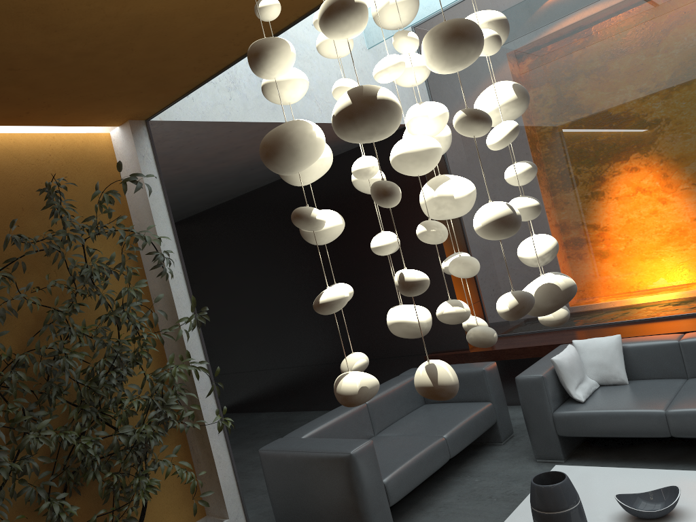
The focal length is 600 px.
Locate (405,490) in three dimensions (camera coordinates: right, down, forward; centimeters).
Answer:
(38, 151, 397)

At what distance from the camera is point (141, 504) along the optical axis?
366cm

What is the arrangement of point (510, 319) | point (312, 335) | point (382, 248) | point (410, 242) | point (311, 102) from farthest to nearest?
point (312, 335)
point (410, 242)
point (311, 102)
point (382, 248)
point (510, 319)

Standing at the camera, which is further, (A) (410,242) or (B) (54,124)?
(A) (410,242)

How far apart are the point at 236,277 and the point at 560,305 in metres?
7.35

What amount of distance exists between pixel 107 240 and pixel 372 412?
8.00 feet

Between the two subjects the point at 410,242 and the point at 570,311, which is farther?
the point at 410,242

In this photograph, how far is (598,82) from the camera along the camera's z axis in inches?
214

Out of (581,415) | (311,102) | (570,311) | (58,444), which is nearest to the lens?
(58,444)

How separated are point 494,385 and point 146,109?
342 cm

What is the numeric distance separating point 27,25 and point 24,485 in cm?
218

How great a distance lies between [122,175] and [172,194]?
282 cm

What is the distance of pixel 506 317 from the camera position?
126cm

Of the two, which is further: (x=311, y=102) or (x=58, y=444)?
(x=311, y=102)

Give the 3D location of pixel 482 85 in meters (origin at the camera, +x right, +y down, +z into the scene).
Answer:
(1.38, -1.79, 6.15)

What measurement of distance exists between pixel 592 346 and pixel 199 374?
116 inches

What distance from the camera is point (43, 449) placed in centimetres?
332

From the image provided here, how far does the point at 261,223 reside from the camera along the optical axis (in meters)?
7.92

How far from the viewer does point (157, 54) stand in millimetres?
2924

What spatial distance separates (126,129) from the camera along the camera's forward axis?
12.6 feet

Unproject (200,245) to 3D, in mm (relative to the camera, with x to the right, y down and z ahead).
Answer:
(-2160, -224, 8846)

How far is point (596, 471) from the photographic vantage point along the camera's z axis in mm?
3757

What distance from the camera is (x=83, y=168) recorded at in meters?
3.79
